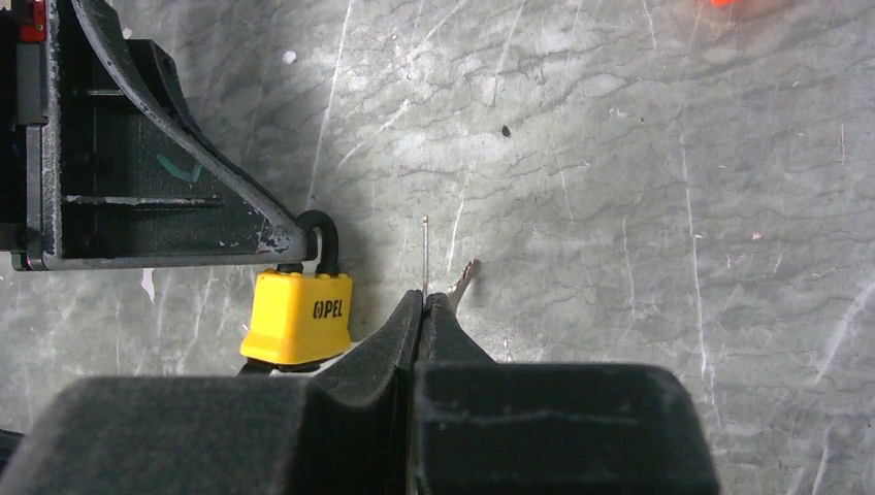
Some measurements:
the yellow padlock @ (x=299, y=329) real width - 0.041 m
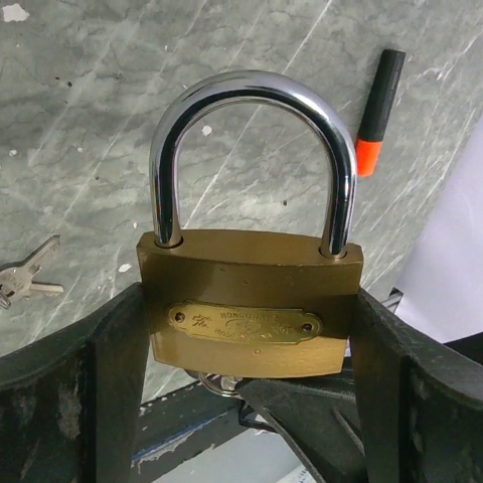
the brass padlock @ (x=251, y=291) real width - 0.055 m
